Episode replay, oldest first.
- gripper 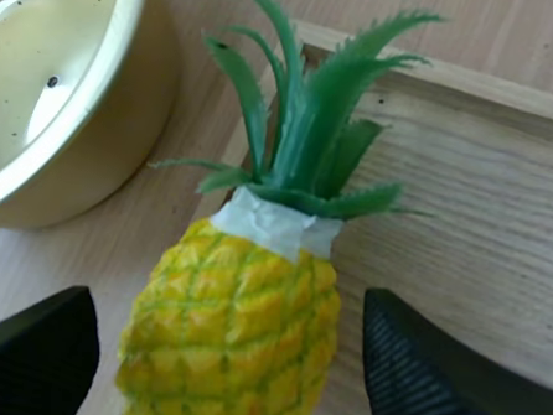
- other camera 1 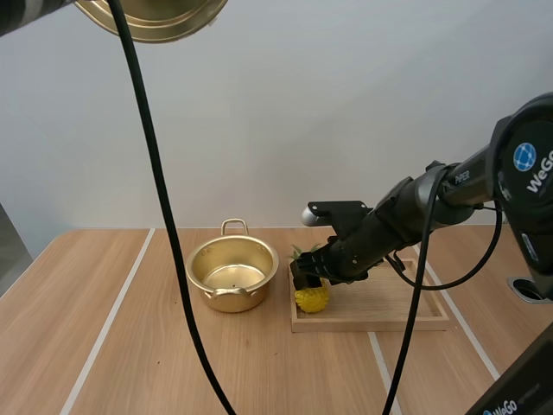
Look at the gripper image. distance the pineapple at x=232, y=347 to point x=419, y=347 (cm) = 5
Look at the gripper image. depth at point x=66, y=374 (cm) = 10
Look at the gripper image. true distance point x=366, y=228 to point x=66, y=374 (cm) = 10
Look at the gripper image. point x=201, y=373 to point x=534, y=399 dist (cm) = 7
